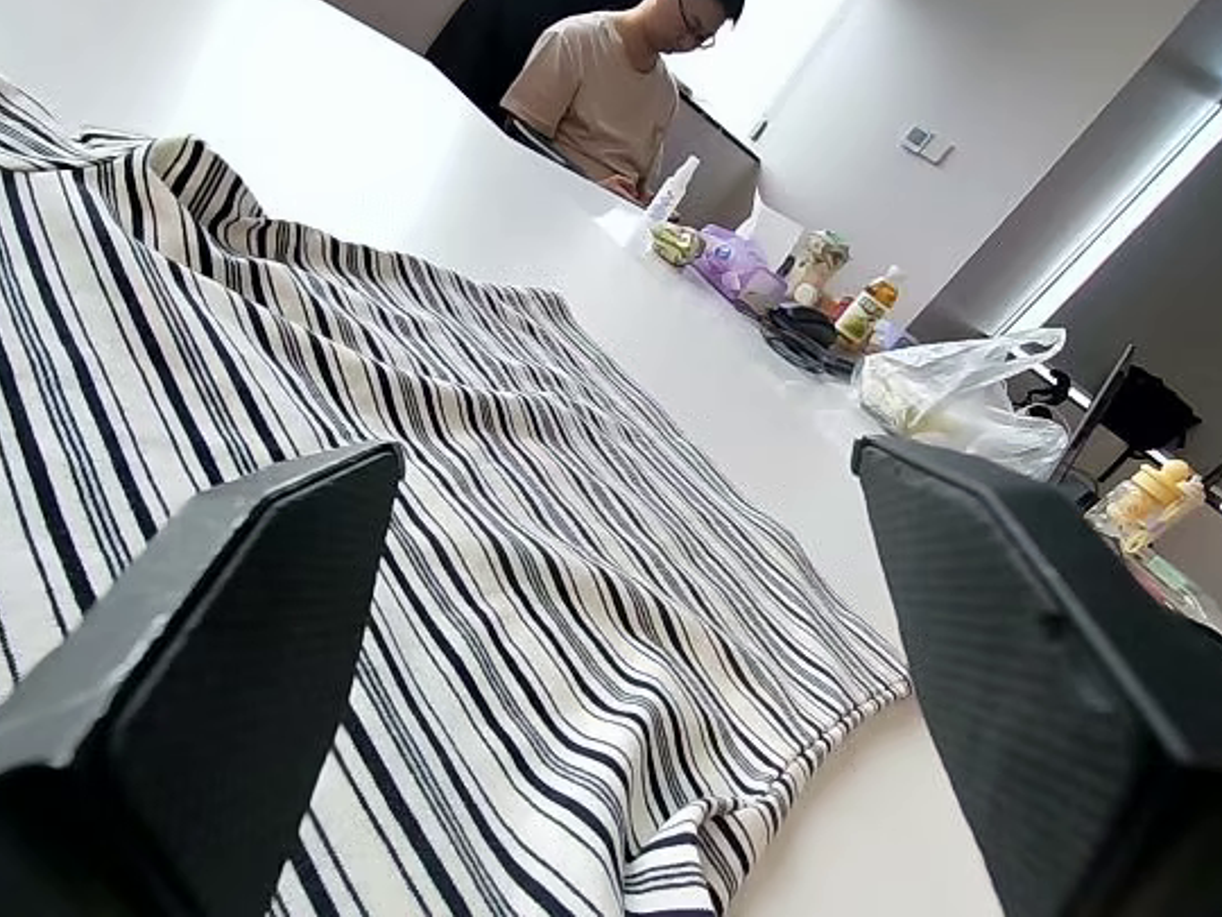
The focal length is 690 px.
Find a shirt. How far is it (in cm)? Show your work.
Location: (582, 96)
Edge pixels: (538, 43), (661, 143)
Size in pixels = √((661 − 538)² + (143 − 43)²) = 159 px
True size ≈ 40.6 cm
Depth = focal length × true size / size in pixels = 690 × 40.6 / 159 = 176.2 cm
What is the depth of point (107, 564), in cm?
14.6
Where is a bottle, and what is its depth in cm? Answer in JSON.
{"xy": [874, 304], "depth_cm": 116.1}
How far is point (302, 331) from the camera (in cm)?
24.7
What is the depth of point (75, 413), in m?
0.17
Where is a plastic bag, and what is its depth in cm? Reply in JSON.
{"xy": [940, 395], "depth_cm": 86.3}
